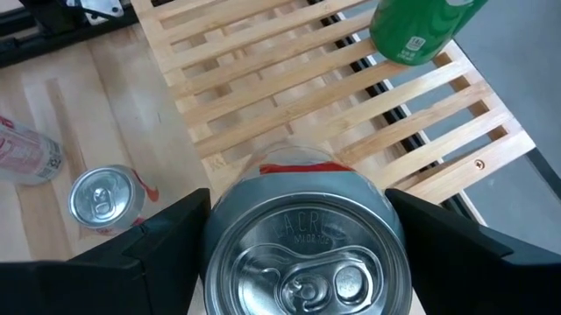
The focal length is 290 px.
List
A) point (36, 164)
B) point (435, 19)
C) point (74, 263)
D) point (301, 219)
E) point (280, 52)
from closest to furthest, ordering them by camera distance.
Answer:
point (74, 263)
point (301, 219)
point (435, 19)
point (280, 52)
point (36, 164)

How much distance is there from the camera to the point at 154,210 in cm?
28.2

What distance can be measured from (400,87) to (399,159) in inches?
2.57

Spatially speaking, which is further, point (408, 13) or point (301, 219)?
point (408, 13)

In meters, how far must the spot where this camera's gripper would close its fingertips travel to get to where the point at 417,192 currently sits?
0.144

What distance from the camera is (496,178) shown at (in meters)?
1.307

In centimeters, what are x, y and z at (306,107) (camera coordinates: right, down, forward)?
(2.2, -3.9, 23.3)

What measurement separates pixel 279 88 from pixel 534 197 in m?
1.589

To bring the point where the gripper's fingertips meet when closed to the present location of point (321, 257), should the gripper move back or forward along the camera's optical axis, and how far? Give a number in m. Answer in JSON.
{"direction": "back", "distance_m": 0.037}

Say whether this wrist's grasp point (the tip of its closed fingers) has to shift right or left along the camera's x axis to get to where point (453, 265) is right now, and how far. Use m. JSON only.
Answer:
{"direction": "right", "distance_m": 0.033}

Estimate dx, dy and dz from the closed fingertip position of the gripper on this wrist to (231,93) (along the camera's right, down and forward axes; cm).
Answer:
(-5.0, -6.9, 12.5)

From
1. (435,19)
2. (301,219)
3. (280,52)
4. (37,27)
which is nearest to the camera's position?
(301,219)

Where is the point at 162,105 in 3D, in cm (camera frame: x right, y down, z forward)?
(-16.7, -7.1, 40.6)

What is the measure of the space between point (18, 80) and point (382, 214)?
0.530 m

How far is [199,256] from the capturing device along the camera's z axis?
3.44 inches

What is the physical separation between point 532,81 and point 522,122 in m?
0.269

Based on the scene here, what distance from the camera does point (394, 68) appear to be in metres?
0.250

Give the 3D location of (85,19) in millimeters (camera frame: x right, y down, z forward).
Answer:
(-286, -200, 416)

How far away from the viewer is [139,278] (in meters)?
0.059

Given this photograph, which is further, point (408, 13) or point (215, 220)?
point (408, 13)

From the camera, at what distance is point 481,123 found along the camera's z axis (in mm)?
240

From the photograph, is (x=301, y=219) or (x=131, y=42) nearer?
(x=301, y=219)

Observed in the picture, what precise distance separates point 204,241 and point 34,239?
1.262 feet

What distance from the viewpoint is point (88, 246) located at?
34.3 cm

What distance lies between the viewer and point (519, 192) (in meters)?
1.293

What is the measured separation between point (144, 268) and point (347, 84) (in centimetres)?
21.9

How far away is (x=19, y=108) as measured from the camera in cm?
38.9
